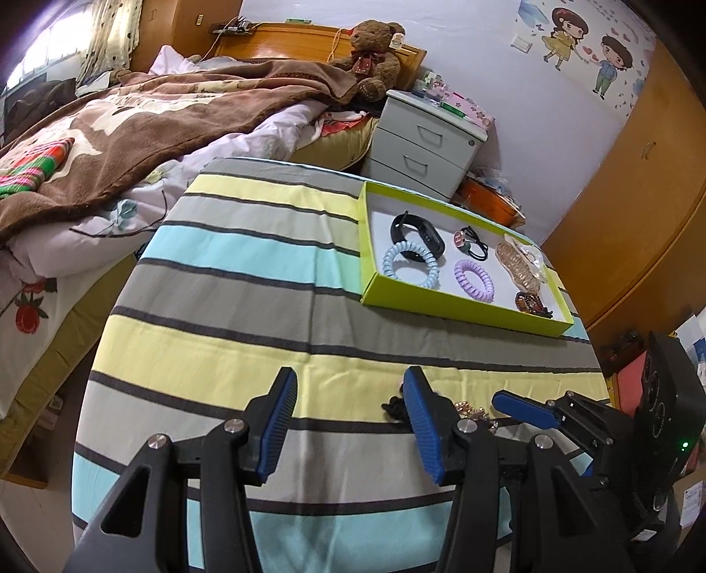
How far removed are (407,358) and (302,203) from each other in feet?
0.633

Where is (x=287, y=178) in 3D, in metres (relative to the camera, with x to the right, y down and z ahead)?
(-0.075, -0.152, 0.300)

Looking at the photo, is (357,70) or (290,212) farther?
(357,70)

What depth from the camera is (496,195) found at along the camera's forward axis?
1.068m

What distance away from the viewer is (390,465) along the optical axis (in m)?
0.145

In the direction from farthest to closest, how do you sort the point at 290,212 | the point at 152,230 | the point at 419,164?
the point at 419,164
the point at 152,230
the point at 290,212

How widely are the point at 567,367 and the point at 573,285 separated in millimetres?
851

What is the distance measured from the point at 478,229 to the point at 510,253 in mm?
53

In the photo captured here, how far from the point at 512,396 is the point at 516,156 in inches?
55.64

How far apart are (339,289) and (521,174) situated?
142.8 cm

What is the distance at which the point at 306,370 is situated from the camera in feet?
0.554

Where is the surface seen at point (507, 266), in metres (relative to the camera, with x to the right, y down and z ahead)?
(0.212, -0.049, 0.319)

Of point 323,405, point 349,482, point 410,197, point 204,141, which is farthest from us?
point 204,141

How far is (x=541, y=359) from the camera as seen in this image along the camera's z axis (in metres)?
0.244

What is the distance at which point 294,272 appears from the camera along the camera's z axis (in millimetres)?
214

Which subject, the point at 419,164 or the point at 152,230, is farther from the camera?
the point at 419,164

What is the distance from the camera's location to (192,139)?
40.1 centimetres

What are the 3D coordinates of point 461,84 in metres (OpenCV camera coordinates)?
(0.559, -1.088, 0.931)

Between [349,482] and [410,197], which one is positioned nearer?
[349,482]

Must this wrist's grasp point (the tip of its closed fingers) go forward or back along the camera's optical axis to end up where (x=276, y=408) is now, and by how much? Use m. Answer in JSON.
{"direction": "back", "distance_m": 0.040}

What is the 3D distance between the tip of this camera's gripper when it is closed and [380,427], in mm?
56

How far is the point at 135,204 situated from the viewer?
0.297 metres

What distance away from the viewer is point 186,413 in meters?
0.128

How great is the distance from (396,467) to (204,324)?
0.156 meters

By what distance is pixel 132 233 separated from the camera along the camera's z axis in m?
0.294

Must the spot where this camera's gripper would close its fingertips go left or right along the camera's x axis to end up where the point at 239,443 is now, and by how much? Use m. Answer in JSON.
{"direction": "left", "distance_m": 0.034}

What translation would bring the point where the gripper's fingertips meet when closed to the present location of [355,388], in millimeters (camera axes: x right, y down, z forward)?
(4, 20, 40)
